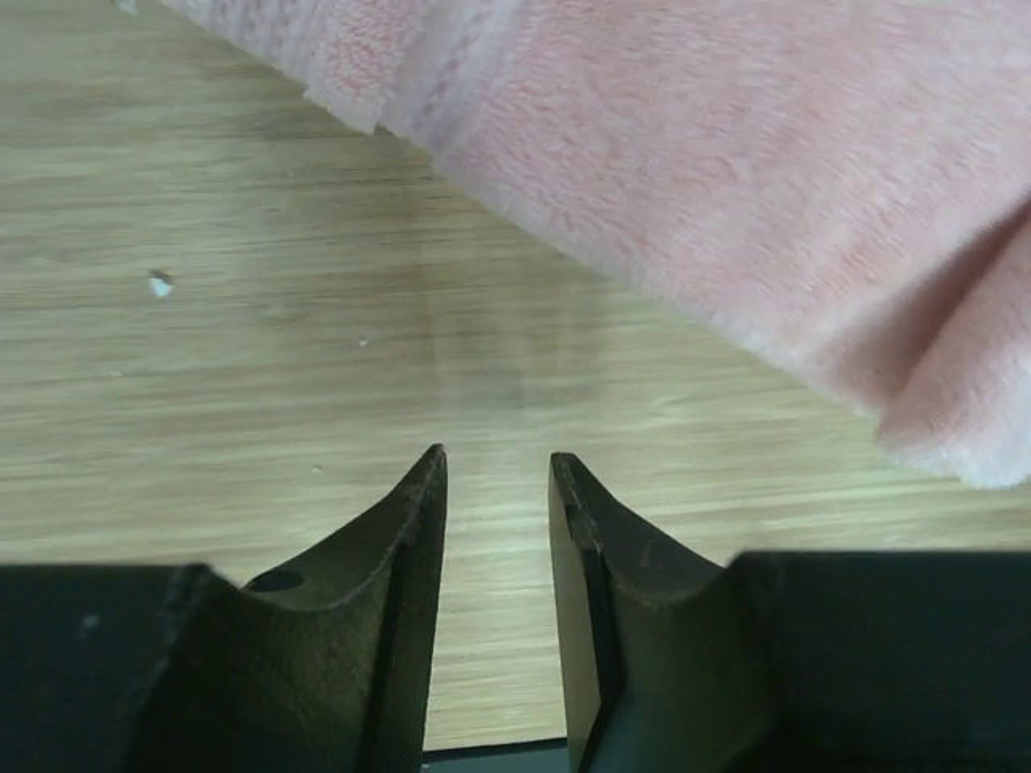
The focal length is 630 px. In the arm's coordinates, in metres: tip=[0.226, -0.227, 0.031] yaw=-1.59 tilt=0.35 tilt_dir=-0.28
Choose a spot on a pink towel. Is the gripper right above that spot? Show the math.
Pink towel: at (803, 169)
Where the gripper would land: (496, 419)
Error right in the picture ≈ 0.052 m
Error up in the picture ≈ 0.069 m
Picture right, in the arm's axes = (cos(yaw), sin(yaw)) = (cos(-1.59), sin(-1.59)) = (-0.019, -1.000)
Picture up, in the arm's axes = (-sin(yaw), cos(yaw)) = (1.000, -0.019)
Move = error right × picture right + error up × picture up = 0.052 × (-0.019, -1.000) + 0.069 × (1.000, -0.019) = (0.068, -0.053) m
Target = tip + move = (0.226, -0.227) + (0.068, -0.053) = (0.294, -0.280) m
Length of the move = √(0.068² + (-0.053)²) = 0.086 m
Lined up (within 0.02 m)? 0.086 ≥ 0.02, so no
